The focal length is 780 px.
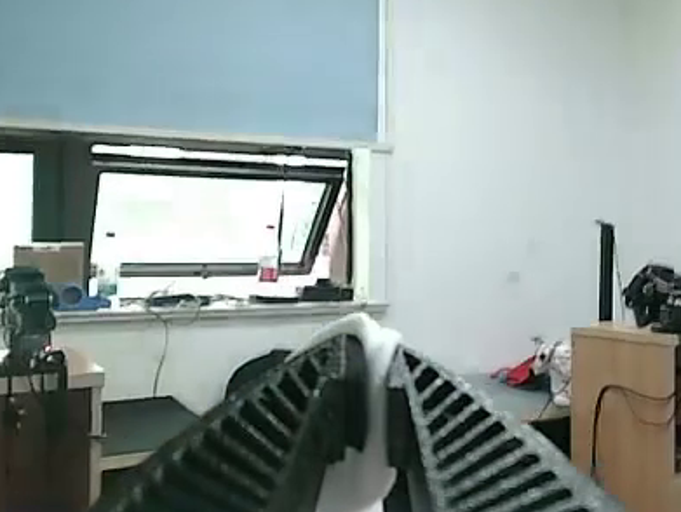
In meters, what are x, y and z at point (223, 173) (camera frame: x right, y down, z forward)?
(-0.361, -0.258, 2.480)

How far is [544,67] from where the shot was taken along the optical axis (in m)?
2.81

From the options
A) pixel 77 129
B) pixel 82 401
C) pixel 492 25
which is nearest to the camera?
pixel 82 401

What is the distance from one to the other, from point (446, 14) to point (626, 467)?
1.70 m

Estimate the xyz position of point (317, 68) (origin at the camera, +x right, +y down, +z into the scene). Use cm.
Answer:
(-7.1, -59.2, 248.7)

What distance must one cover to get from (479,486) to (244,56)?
7.920 feet

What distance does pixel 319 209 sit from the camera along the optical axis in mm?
2600

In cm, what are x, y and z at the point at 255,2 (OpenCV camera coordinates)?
(-25.7, -77.0, 241.2)

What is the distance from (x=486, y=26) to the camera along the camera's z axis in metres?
2.73

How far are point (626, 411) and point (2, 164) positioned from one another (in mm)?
1799

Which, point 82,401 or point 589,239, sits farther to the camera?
point 589,239

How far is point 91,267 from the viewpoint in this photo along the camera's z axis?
235.9 cm

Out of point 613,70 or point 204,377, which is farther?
point 613,70

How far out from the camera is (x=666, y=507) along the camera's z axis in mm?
1448

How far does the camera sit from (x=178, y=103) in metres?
2.35

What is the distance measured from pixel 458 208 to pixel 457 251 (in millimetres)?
151

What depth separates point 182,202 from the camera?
8.020 ft

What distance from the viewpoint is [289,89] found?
245.9 cm

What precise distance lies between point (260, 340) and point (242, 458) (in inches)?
92.50

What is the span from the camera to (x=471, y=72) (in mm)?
2705

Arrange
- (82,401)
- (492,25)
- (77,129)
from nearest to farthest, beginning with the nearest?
(82,401), (77,129), (492,25)

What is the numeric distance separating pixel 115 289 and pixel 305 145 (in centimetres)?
71.4

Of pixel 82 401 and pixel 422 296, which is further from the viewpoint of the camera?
pixel 422 296
